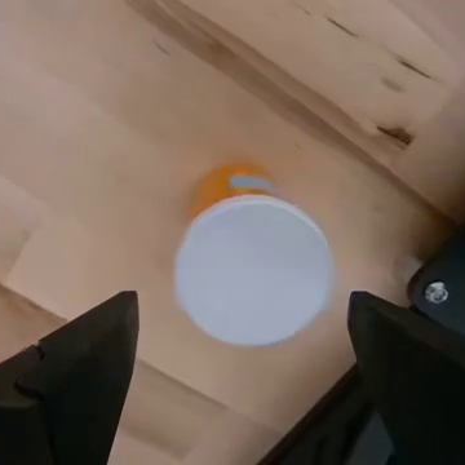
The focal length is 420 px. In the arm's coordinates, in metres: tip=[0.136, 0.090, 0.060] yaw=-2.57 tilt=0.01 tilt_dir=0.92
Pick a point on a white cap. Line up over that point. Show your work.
White cap: pixel (253, 262)
Going straight down, the gripper lands at: (247, 294)
Error right in the picture ≈ 0.001 m
Error up in the picture ≈ 0.009 m
Picture right, in the arm's axes = (cos(yaw), sin(yaw)) = (cos(-2.57), sin(-2.57)) = (-0.841, -0.541)
Picture up, in the arm's axes = (-sin(yaw), cos(yaw)) = (0.541, -0.841)
Move = error right × picture right + error up × picture up = 0.001 × (-0.841, -0.541) + 0.009 × (0.541, -0.841) = (0.004, -0.008) m
New position = tip + move = (0.136, 0.090) + (0.004, -0.008) = (0.140, 0.082) m
Length of the move = √(0.004² + (-0.008)²) = 0.009 m
Already lined up (within 0.02 m)? 0.009 < 0.02, so yes
